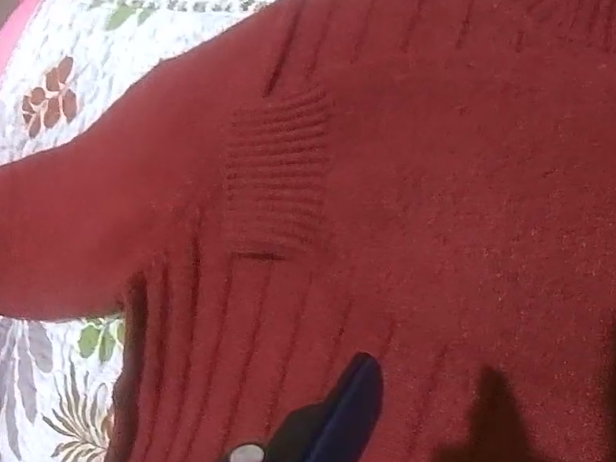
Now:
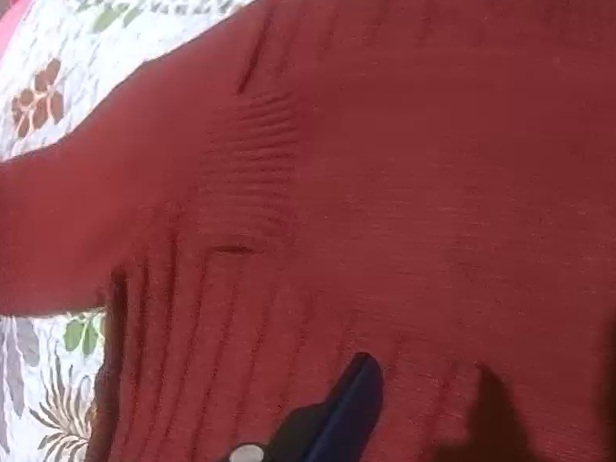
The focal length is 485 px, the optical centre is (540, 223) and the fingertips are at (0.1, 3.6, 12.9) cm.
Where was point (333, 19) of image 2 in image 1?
[365, 19]
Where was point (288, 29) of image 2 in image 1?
[317, 29]
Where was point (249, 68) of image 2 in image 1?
[276, 69]
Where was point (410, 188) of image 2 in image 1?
[451, 195]
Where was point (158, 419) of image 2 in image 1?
[181, 429]
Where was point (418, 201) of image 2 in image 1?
[460, 208]
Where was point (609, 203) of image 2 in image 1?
out of view
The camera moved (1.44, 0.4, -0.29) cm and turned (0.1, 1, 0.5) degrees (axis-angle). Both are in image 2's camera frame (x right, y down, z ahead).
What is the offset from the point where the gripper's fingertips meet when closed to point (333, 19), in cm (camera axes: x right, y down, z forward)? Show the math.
In image 1: (365, 19)
Lens distortion: too large to triangulate
Estimated depth ≈ 21.3 cm
Right of the camera ≈ -10.4 cm
Down from the camera ≈ -10.3 cm
Offset = (right, down, depth) - fingertips = (-10.4, -10.3, 21.3) - (0.1, 3.6, 12.9) = (-10.5, -13.9, 8.4) cm
Is that point where the fingertips would close? no
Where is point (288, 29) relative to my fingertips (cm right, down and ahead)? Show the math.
In image 1: (317, 29)
Lens distortion: too large to triangulate
Estimated depth ≈ 21.6 cm
Right of the camera ≈ -13.3 cm
Down from the camera ≈ -10.2 cm
Offset = (right, down, depth) - fingertips = (-13.3, -10.2, 21.6) - (0.1, 3.6, 12.9) = (-13.4, -13.8, 8.7) cm
Is that point where the fingertips would close? no
